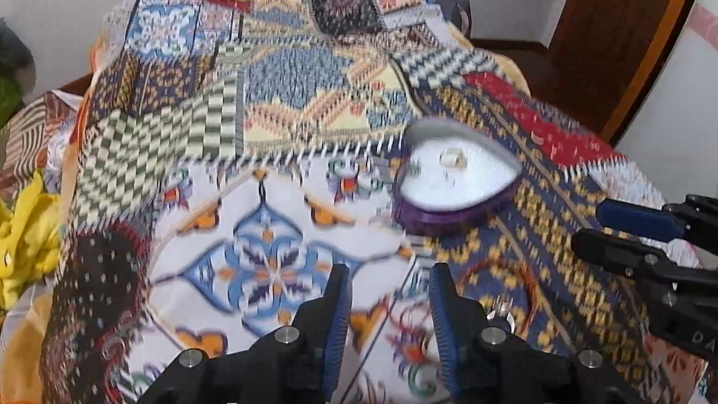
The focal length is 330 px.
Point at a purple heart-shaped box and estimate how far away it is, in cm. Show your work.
Position in the image: (436, 198)
Edges: (399, 170), (514, 192)
Size in pixels = sqrt((514 - 399)**2 + (192 - 170)**2) = 117 px
Real size ~ 8.8 cm
Depth = focal length * real size / size in pixels = 330 * 8.8 / 117 = 24.8 cm
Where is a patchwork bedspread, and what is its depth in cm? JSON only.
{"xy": [239, 131], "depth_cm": 26.7}
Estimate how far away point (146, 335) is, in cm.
12.6
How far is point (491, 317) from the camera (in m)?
0.193
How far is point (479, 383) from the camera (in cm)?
6.4
